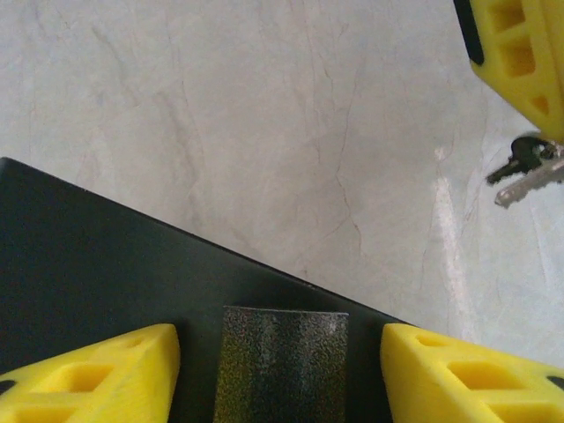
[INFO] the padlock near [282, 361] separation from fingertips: 1.2cm
